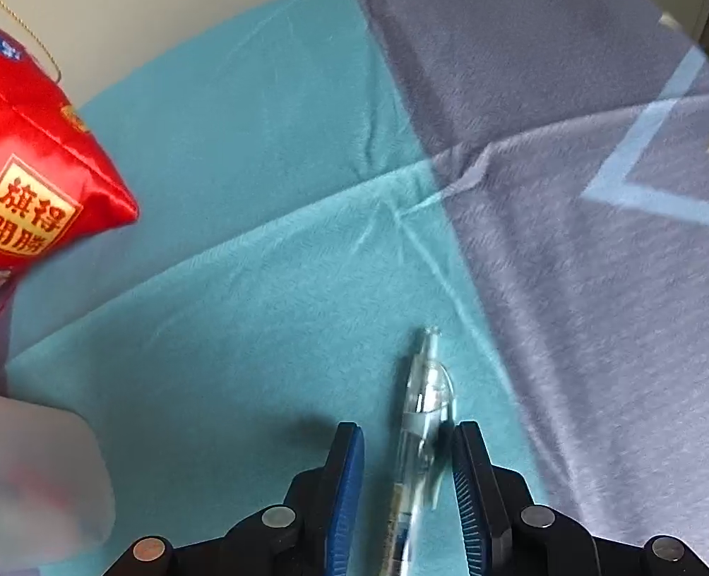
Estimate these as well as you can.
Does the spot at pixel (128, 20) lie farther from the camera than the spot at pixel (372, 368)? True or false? true
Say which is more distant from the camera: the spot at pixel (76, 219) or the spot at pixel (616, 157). the spot at pixel (76, 219)
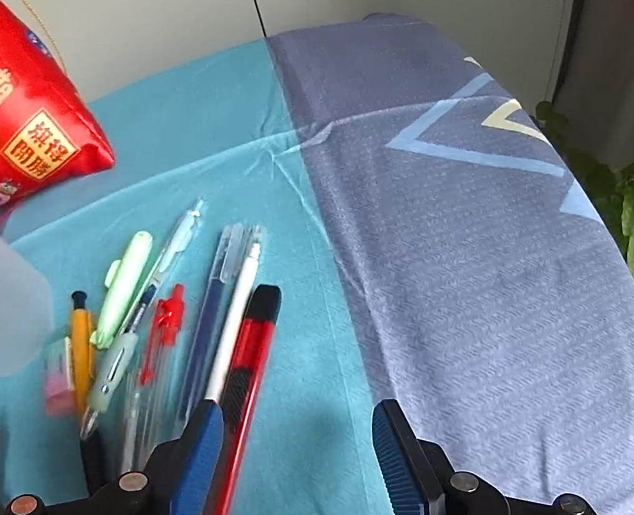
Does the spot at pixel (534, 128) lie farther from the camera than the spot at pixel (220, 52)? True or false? false
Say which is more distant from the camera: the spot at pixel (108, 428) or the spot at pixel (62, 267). the spot at pixel (62, 267)
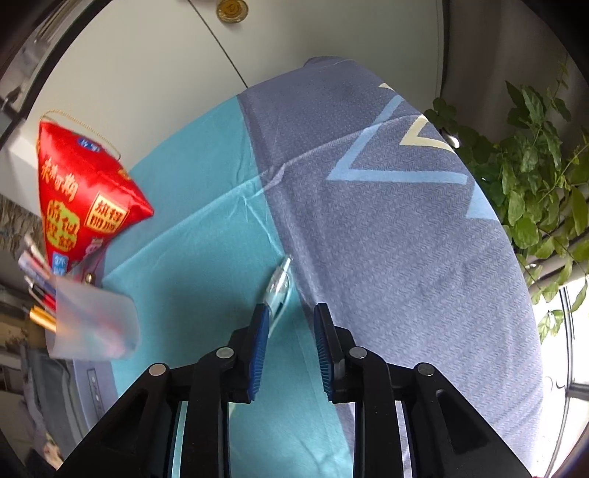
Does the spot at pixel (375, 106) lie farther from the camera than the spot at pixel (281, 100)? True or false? false
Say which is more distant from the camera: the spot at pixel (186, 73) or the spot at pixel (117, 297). the spot at pixel (186, 73)
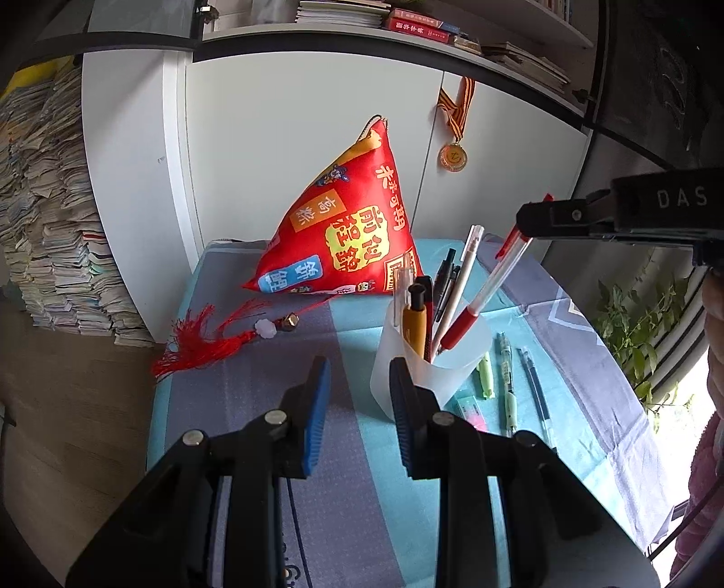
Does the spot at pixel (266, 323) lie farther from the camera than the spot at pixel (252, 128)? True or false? false
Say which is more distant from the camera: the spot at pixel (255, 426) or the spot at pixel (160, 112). the spot at pixel (160, 112)
